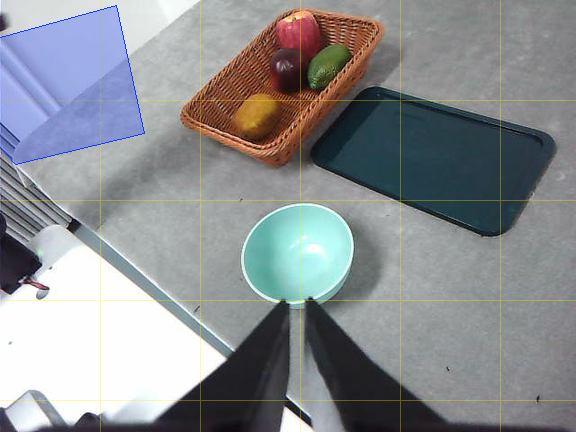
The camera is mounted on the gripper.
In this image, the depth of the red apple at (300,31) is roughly 61.6 cm.
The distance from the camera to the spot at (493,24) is 63.3 cm.
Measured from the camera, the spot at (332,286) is 38.7 cm away.
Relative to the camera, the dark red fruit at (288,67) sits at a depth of 59.3 cm.
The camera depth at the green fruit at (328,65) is 57.7 cm.
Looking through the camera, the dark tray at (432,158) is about 51.0 cm away.
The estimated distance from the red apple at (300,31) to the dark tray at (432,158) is 28.4 cm.
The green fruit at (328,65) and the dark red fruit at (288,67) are 5.9 cm apart.
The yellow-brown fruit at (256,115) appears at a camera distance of 55.7 cm.
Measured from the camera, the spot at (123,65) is 82.0 cm away.
